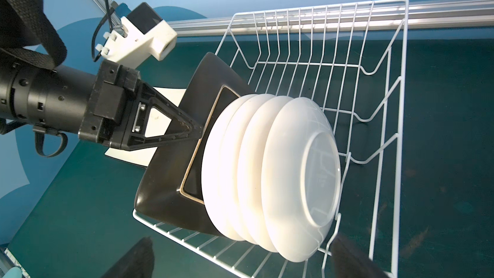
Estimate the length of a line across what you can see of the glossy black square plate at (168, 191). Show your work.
True size ≈ 20.3 cm
Edge pixels: (176, 226), (212, 56)
Size in the image = √((212 - 176)² + (226 - 56)²) = 174 px
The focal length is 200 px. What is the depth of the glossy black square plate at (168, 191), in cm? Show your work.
Distance = focal length · true size / size in the image = 200 · 20.3 / 174 = 23.3 cm
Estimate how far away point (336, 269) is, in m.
0.09
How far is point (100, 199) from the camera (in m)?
0.49
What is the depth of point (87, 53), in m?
0.67
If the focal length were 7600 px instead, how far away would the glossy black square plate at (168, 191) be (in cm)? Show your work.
Distance = focal length · true size / size in the image = 7600 · 20.3 / 174 = 886.7 cm
